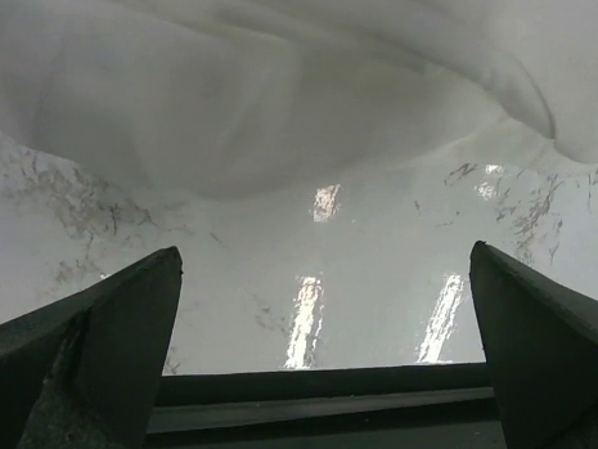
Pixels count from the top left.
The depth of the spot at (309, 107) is 15.3 cm.
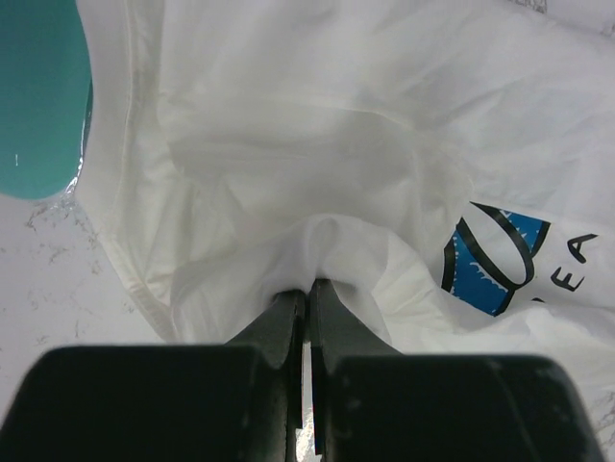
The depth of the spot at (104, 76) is 21.7 cm.
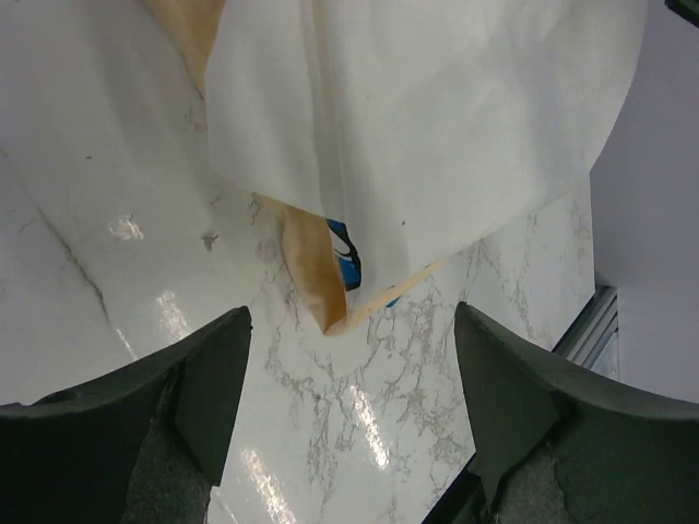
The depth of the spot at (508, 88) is 21.0 cm.
